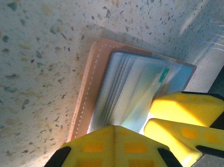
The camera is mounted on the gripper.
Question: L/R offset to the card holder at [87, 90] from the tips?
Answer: I'd say 0.5 inches to the left.

